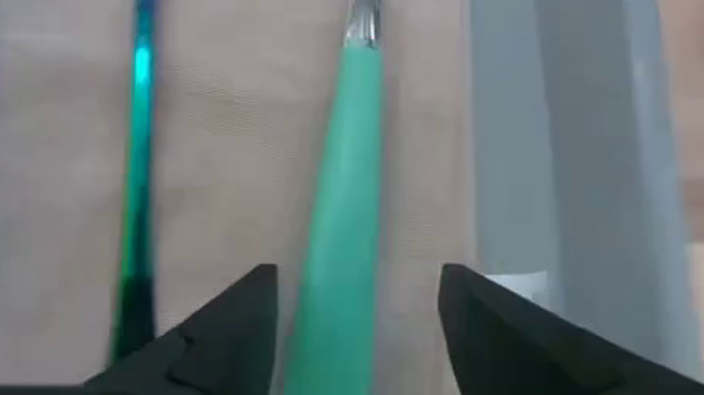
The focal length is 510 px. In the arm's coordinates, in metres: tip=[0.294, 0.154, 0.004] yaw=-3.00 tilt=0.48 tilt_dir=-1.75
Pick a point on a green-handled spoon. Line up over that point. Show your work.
Green-handled spoon: pixel (341, 208)
Where the gripper would land: (359, 282)
Offset right in the image: about -0.004 m
Offset up in the image: about 0.016 m
Image right, in the arm's axes = (cos(yaw), sin(yaw)) = (cos(-3.00), sin(-3.00)) = (-0.990, -0.141)
Image up, in the arm's axes = (-sin(yaw), cos(yaw)) = (0.141, -0.990)
Move = offset right * image right + offset up * image up = -0.004 * (-0.990, -0.141) + 0.016 * (0.141, -0.990) = (0.006, -0.015) m
Target = tip + move = (0.294, 0.154) + (0.006, -0.015) = (0.300, 0.139) m
Distance to move = sqrt(0.006^2 + (-0.015)^2) = 0.016 m
Already lined up (within 0.02 m)? 0.016 < 0.02, so yes
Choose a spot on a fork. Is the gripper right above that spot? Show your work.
Fork: pixel (139, 145)
Where the gripper would land: (359, 282)
Offset right in the image: about -0.049 m
Offset up in the image: about 0.031 m
Image right, in the arm's axes = (cos(yaw), sin(yaw)) = (cos(-3.00), sin(-3.00)) = (-0.990, -0.141)
Image up, in the arm's axes = (-sin(yaw), cos(yaw)) = (0.141, -0.990)
Move = offset right * image right + offset up * image up = -0.049 * (-0.990, -0.141) + 0.031 * (0.141, -0.990) = (0.053, -0.024) m
Target = tip + move = (0.294, 0.154) + (0.053, -0.024) = (0.347, 0.130) m
Distance to move = sqrt(0.053^2 + (-0.024)^2) = 0.058 m
Lined up (within 0.02 m)? 0.058 >= 0.02, so no
